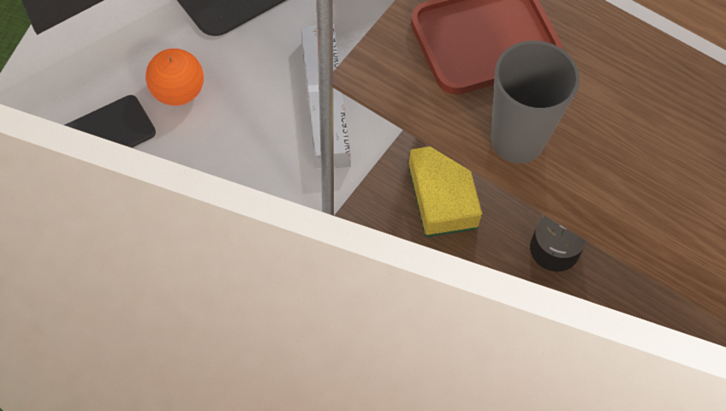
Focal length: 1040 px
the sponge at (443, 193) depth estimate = 122.6 cm
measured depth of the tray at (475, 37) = 100.2 cm
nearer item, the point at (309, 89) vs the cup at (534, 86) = the cup at (534, 86)
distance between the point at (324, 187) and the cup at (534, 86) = 31.8 cm
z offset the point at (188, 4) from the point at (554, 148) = 43.8 cm
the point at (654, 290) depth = 122.0 cm
